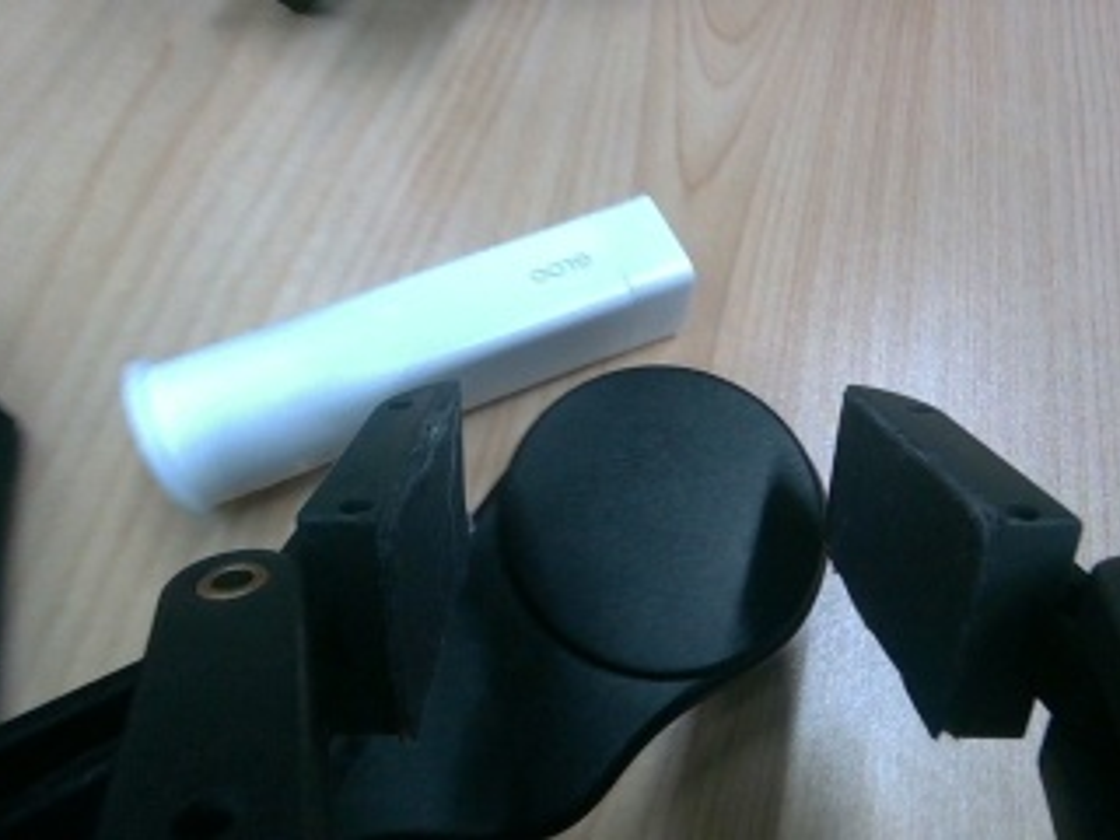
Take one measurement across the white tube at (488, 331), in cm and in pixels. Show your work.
Real size ~ 8.9 cm
Edges: (138, 446), (690, 266)
Size in pixels = sqrt((690 - 138)**2 + (446 - 266)**2) = 581 px
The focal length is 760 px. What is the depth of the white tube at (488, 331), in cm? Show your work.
Depth = focal length * real size / size in pixels = 760 * 8.9 / 581 = 11.6 cm
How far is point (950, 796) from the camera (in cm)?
11.0
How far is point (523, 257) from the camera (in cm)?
12.5
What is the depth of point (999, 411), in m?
0.14
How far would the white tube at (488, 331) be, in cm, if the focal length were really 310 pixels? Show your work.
Depth = focal length * real size / size in pixels = 310 * 8.9 / 581 = 4.7 cm
